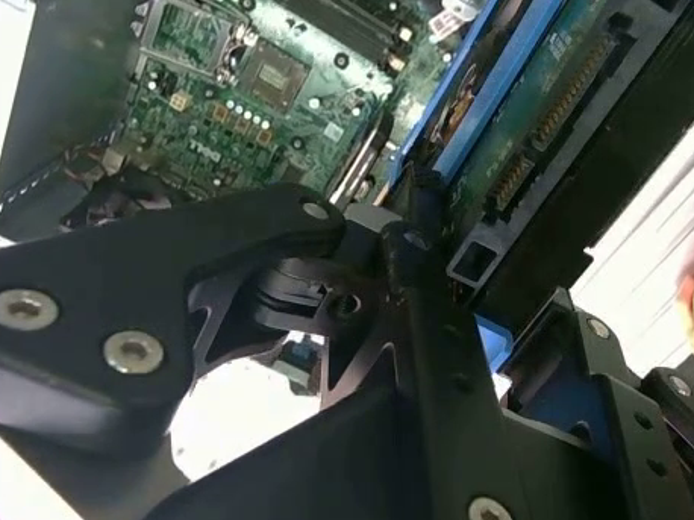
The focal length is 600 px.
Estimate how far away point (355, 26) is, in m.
0.412
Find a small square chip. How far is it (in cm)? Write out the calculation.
Position in the image: (275, 78)
Opposite edges: (248, 62), (298, 91)
Size in the image = sqrt((298 - 248)^2 + (91 - 62)^2) = 58 px
Actual size: about 4.1 cm
Distance = focal length * actual size / size in the image = 600 * 4.1 / 58 = 42.4 cm
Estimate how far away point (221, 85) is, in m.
0.444
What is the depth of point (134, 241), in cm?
8.1
